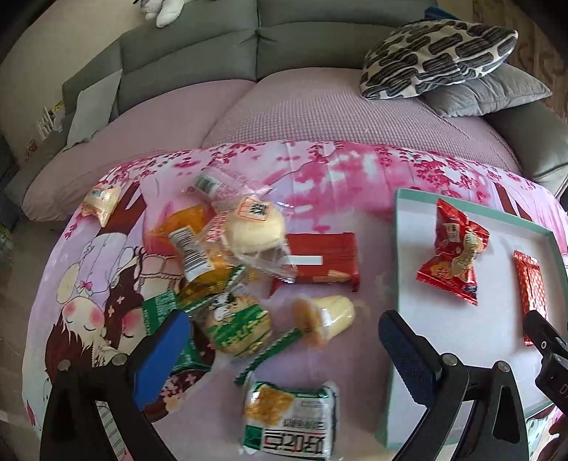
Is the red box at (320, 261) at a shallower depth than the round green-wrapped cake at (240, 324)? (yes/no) no
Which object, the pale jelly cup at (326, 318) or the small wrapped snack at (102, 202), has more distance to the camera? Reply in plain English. I think the small wrapped snack.
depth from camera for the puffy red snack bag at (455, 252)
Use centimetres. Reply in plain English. It's 15.4 centimeters away.
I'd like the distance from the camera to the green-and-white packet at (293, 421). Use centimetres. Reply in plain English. I'd estimate 10.6 centimeters.
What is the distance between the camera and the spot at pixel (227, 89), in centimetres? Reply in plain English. It's about 65.3 centimeters away.
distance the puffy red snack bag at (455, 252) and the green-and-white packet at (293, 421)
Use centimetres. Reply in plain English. Around 18.3 centimeters, point to point.
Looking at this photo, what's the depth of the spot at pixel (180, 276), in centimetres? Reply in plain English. Depth: 20.9 centimeters.
